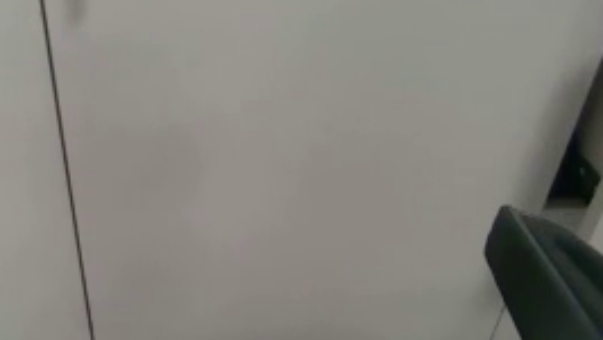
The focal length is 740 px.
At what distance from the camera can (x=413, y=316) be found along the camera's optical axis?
2.498 ft

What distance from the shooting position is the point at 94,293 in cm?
65.5

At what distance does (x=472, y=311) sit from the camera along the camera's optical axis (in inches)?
30.40

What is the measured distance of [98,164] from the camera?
0.572m

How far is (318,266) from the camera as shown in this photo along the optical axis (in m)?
0.693

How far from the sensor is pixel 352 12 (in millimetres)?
547

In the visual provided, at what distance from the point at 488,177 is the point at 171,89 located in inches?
11.16

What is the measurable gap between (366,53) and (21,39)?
24.4cm

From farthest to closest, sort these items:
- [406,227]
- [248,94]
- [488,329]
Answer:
[488,329], [406,227], [248,94]

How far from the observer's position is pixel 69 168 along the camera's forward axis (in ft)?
1.867

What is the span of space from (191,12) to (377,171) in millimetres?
212

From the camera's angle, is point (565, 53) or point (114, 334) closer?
point (565, 53)

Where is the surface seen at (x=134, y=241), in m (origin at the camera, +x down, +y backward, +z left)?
(0.060, -0.627, 0.144)

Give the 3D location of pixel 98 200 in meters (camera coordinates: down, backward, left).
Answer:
(0.024, -0.594, 0.166)

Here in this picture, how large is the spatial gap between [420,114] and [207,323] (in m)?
0.278

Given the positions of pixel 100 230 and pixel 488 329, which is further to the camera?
pixel 488 329

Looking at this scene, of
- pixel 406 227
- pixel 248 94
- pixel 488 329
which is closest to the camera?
pixel 248 94

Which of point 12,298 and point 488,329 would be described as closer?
point 12,298

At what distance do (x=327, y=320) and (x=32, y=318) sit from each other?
0.939ft

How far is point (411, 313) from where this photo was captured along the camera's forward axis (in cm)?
75.8

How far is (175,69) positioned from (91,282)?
22.4 cm

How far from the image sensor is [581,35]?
60.1 centimetres

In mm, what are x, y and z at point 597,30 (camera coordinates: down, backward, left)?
(-98, -603, -208)
